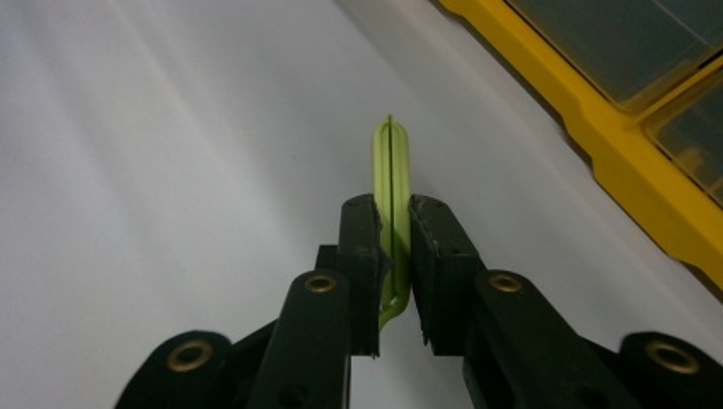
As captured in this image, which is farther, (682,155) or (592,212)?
(592,212)

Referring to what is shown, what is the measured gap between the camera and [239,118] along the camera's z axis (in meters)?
0.188

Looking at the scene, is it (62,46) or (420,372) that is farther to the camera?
(62,46)

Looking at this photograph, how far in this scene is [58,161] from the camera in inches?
6.94

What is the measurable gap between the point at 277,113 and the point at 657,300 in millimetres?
200

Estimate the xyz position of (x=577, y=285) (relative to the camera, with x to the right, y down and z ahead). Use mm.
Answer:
(98, 37, 167)

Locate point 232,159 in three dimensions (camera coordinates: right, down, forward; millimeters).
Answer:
(-62, -22, 180)

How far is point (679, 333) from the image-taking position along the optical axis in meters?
0.162

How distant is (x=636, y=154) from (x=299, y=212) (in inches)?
6.00

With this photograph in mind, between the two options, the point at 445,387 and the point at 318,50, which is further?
the point at 318,50

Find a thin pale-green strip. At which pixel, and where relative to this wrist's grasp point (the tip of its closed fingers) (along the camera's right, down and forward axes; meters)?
[393, 161], offset (-0.001, -0.016, -0.027)

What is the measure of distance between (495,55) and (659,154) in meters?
0.095

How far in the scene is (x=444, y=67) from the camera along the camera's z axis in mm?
204

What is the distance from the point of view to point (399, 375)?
0.152 m

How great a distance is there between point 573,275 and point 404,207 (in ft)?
0.401

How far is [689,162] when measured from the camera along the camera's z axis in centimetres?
15.3

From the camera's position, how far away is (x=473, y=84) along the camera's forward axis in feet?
0.659

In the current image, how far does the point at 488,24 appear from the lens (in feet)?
0.629
